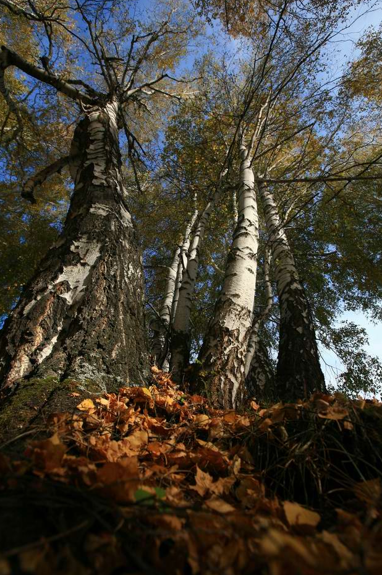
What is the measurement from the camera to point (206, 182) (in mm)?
7458

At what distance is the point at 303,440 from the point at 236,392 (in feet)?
3.85

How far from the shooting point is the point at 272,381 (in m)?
4.56

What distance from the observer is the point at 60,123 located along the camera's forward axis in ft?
30.4

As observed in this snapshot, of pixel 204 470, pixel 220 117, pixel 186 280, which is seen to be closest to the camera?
pixel 204 470

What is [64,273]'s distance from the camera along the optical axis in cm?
213

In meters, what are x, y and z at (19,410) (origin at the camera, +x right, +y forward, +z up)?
(-0.89, 1.40, -0.64)

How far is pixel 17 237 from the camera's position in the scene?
11207 mm

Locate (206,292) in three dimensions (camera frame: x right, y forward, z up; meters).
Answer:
(0.56, 9.68, -0.17)

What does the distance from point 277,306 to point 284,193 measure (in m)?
4.51

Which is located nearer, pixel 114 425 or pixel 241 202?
pixel 114 425

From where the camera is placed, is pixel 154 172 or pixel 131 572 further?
pixel 154 172

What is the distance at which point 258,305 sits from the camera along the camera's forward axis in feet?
23.0

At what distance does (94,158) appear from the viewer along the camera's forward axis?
3.18 meters

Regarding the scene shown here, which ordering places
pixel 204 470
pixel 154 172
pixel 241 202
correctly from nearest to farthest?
pixel 204 470 → pixel 241 202 → pixel 154 172

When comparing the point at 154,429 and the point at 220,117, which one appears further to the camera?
the point at 220,117

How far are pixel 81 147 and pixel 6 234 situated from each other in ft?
32.0

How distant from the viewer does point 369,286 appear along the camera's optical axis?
7.28 metres

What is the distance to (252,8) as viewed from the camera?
5.29 meters

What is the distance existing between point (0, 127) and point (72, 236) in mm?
11429

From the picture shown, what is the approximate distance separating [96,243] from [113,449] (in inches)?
67.5

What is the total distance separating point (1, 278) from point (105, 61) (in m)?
8.21

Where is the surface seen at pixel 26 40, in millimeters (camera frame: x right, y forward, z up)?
(-6269, 9941, 9410)
